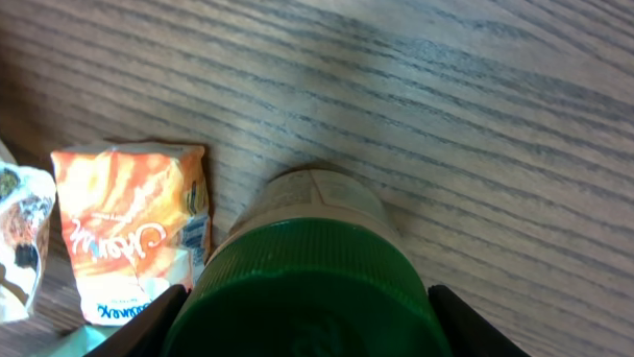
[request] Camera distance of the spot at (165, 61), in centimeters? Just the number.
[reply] 13.9
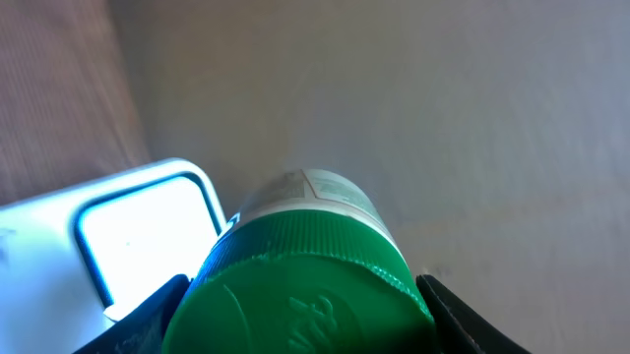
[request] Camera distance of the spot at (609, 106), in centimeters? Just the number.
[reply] 20.8
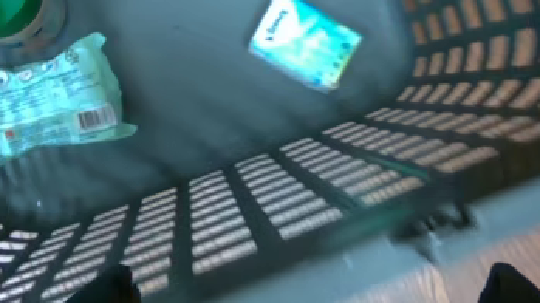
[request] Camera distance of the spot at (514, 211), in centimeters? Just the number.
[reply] 16.9
